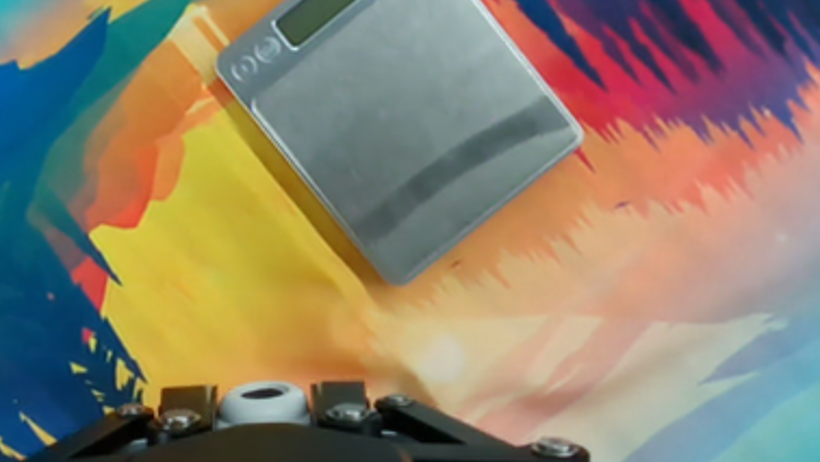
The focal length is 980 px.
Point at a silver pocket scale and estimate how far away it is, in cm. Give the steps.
Position in the image: (385, 83)
Endpoints: (301, 176), (494, 22)
Apparent size = √((494 - 301)² + (176 - 22)²) = 247 px
True size ≈ 10.6 cm
Depth = focal length × true size / apparent size = 980 × 10.6 / 247 = 42.1 cm
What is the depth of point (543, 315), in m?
0.442
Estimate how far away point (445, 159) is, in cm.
42.3
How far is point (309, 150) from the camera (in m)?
0.421
